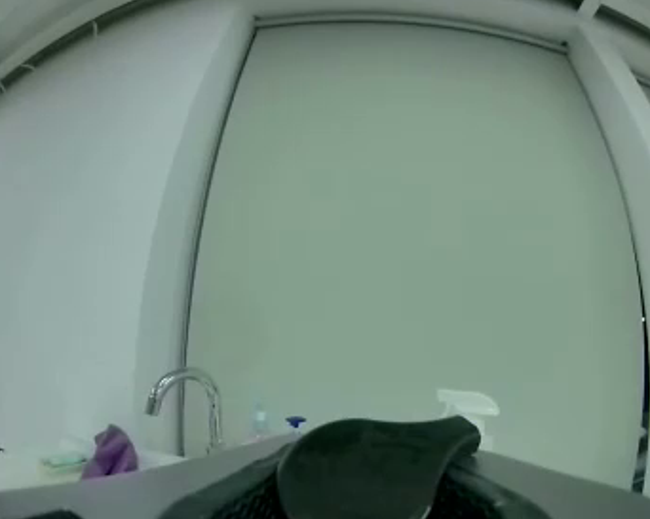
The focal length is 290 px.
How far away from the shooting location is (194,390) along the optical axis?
0.740 metres

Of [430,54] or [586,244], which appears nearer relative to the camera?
[586,244]

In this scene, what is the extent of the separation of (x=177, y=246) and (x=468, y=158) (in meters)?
0.952

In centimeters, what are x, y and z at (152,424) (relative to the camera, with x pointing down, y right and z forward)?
(40.9, -45.7, 62.6)

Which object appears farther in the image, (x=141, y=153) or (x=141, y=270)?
(x=141, y=153)

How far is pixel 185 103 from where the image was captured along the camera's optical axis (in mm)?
854

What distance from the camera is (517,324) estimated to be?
27.43 inches

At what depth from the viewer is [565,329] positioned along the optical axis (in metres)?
0.672

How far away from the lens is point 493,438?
2.002 feet

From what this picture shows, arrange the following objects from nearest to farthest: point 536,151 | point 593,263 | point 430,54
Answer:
point 593,263 → point 536,151 → point 430,54

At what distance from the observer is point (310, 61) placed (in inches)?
43.13

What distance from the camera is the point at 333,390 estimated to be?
703mm

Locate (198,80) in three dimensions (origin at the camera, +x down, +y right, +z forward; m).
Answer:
(-0.603, -0.432, 0.886)

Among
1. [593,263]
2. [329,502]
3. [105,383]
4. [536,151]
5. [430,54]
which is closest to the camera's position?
[329,502]

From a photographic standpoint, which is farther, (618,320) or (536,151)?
(536,151)

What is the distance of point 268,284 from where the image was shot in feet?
2.668

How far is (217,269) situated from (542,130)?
1.267 metres

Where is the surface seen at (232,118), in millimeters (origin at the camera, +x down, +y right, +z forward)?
(-526, -349, 1035)

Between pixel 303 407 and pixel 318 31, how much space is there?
150.9 centimetres

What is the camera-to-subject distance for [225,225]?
890mm

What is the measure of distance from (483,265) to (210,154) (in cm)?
96.8

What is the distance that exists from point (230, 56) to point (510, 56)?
3.989 ft

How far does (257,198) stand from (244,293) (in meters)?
0.302
